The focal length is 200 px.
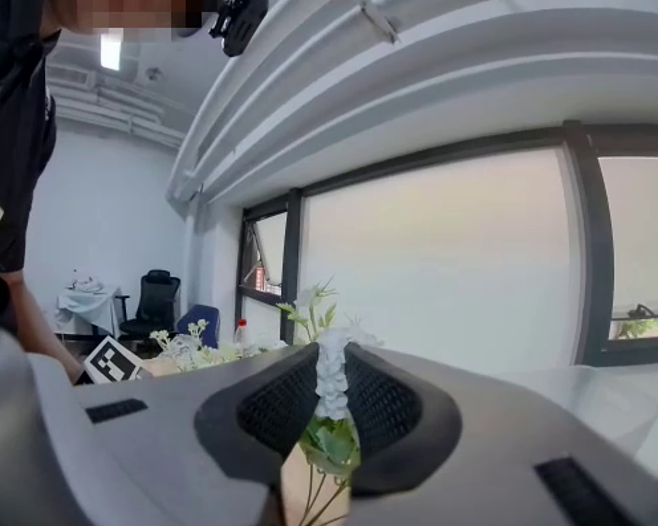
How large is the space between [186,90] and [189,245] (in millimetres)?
1587

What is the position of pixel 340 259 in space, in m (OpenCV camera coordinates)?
(0.064, -0.022, 1.140)

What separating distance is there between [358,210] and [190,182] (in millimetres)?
1588

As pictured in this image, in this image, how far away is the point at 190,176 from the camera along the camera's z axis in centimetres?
147.7

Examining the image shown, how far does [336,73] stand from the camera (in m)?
0.58

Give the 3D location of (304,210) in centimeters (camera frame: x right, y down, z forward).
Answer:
(-17.3, -36.8, 135.4)

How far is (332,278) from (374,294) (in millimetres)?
291

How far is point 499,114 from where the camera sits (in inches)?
17.59

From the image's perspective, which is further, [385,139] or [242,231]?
[242,231]

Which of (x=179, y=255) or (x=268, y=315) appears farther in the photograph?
(x=179, y=255)

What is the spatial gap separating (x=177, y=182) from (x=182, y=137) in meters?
0.65

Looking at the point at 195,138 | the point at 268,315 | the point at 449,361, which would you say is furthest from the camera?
the point at 268,315

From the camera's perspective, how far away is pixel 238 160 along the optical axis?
1.24 metres

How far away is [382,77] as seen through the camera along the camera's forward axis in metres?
0.57

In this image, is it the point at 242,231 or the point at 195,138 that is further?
the point at 242,231

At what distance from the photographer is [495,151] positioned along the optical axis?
579 millimetres

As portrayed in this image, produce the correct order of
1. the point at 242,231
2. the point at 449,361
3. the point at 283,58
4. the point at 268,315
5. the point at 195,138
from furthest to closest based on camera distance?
the point at 242,231 > the point at 268,315 > the point at 195,138 > the point at 449,361 > the point at 283,58

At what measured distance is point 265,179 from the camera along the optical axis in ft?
3.90

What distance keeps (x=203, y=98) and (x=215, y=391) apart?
2487 millimetres

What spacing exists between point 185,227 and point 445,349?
2625 millimetres

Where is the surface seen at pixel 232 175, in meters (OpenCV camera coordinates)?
(-0.788, -0.695, 1.446)

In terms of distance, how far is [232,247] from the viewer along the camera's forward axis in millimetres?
1821

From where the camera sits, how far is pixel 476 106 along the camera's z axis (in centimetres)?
44.8
